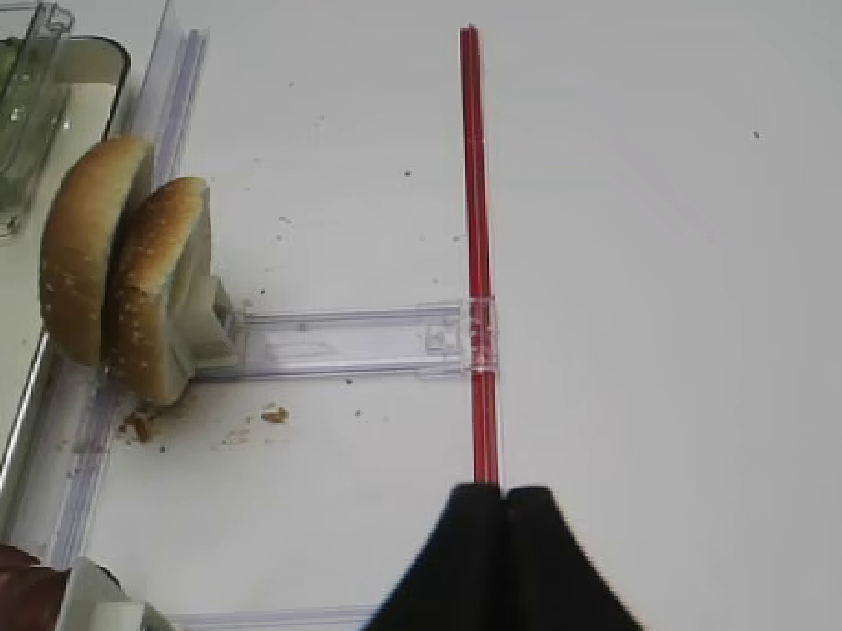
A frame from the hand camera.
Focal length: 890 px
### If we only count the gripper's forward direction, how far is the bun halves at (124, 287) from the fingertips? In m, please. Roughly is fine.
Approximately 0.19 m.

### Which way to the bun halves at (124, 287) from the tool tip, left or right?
Left.

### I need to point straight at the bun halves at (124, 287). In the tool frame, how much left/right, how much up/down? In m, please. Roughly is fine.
0.13 m to the left / 0.04 m down.

